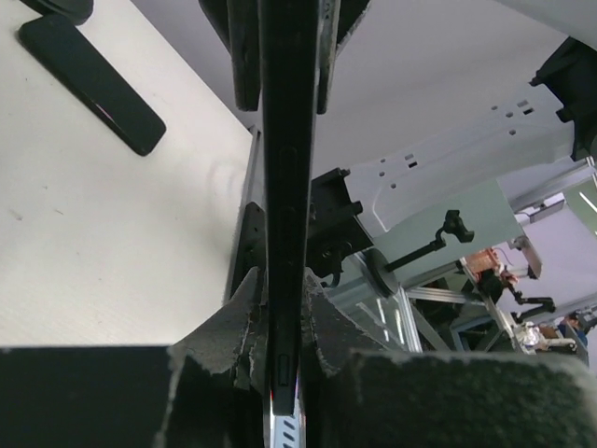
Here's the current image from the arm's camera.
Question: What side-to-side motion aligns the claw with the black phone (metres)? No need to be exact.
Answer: 0.21 m left to line up with the black phone.

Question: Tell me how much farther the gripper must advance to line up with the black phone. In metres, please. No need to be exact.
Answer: Still 0.28 m.

